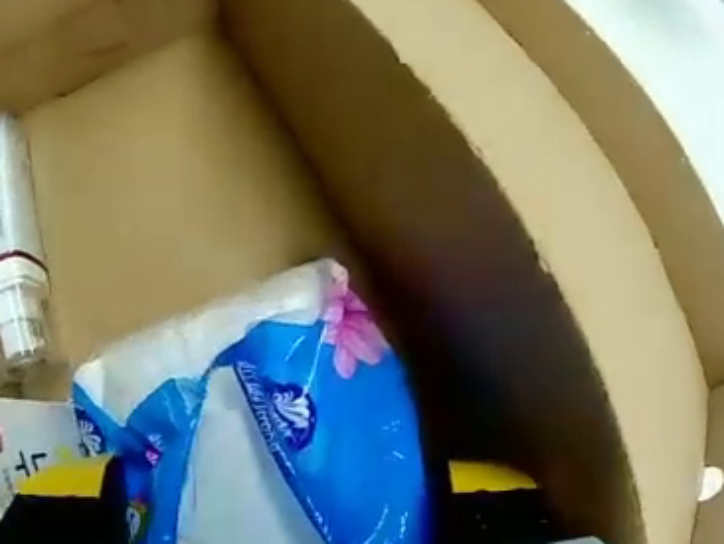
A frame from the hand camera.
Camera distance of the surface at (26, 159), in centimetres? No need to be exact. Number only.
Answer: 14
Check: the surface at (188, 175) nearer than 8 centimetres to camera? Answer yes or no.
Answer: No.
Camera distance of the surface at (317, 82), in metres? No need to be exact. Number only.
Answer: 0.12
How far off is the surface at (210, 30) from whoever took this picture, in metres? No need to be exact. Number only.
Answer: 0.18
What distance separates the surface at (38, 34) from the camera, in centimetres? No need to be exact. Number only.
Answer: 12
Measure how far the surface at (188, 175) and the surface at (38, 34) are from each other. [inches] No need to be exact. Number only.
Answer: 4
